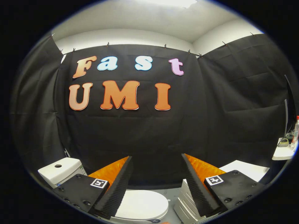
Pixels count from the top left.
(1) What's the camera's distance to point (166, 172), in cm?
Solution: Around 102.6 cm.
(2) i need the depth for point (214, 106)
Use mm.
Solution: Around 1197 mm.
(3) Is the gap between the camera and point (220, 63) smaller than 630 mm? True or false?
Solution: False.
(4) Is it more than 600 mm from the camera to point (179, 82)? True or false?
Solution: True.
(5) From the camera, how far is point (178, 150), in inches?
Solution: Around 42.1 in.
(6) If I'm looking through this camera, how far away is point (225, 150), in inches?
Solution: Around 36.6 in.
